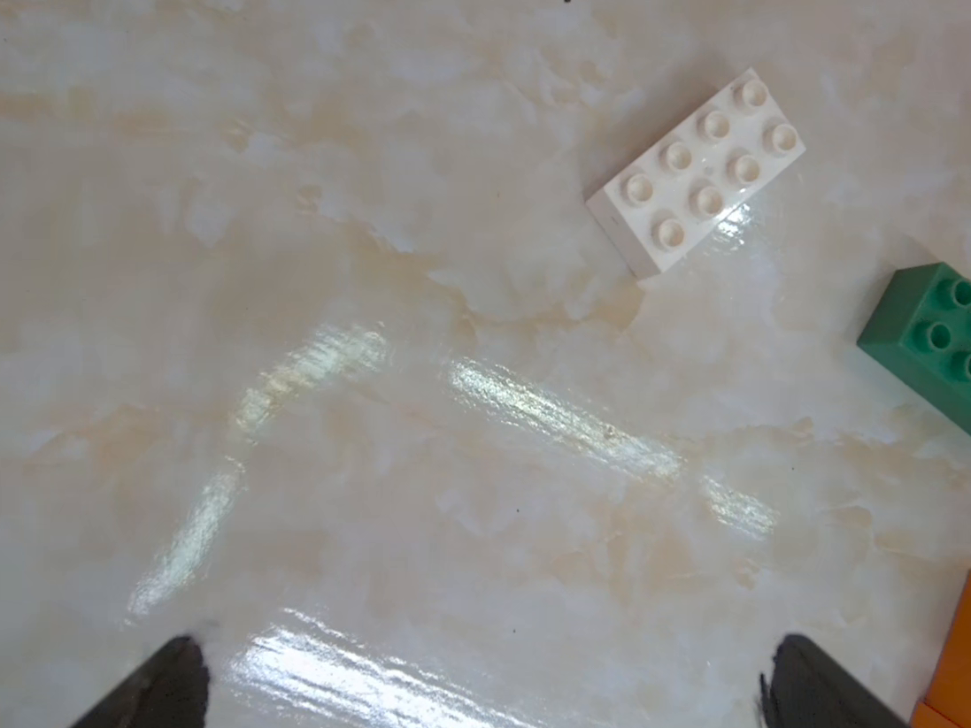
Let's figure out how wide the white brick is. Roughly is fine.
0.03 metres.
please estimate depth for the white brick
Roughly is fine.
0.19 metres.
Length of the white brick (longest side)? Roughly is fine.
0.07 metres.
